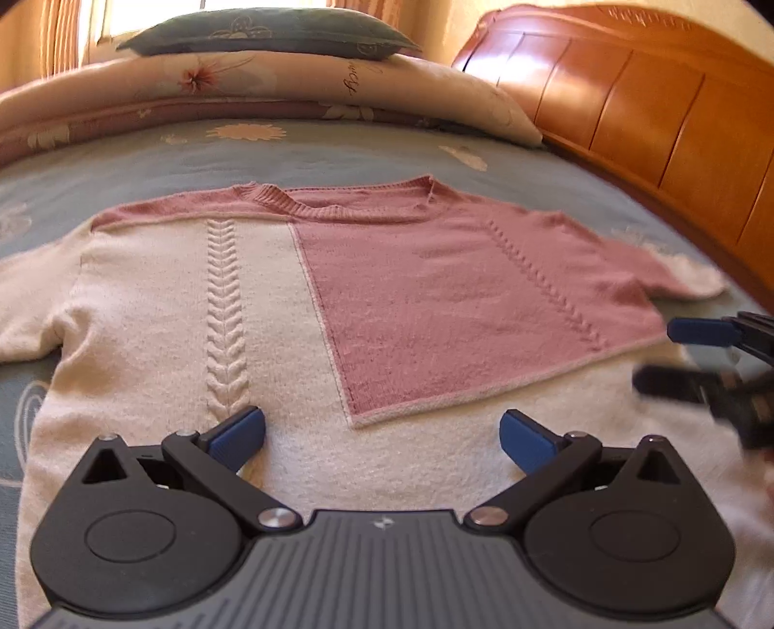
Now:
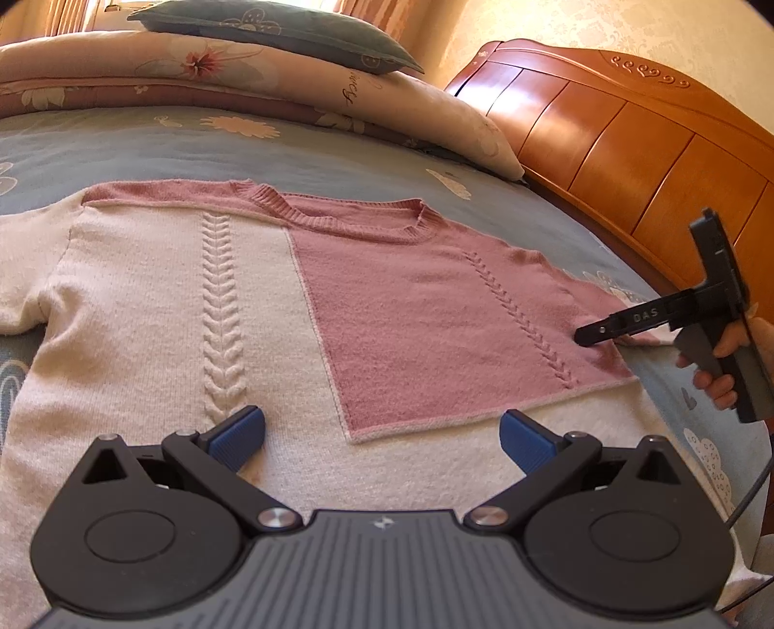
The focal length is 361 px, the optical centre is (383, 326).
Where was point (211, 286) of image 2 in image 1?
[215, 289]
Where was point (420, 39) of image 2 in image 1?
[418, 20]
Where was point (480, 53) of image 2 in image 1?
[480, 25]
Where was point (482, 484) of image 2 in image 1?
[495, 462]
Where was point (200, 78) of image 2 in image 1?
[201, 92]
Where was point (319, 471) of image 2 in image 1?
[317, 458]
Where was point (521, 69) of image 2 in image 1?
[523, 34]
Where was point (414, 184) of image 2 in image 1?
[428, 162]
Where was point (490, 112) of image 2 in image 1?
[500, 81]
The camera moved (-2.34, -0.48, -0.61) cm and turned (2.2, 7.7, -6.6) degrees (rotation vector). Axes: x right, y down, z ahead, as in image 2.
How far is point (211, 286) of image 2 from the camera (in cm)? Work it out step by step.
In image 1: (215, 289)
Lens distortion: too large to triangulate
Estimated depth ~ 18.7 cm
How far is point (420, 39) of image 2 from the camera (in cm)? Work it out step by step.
In image 1: (418, 20)
Lens distortion: too large to triangulate
Estimated depth ~ 177.4 cm
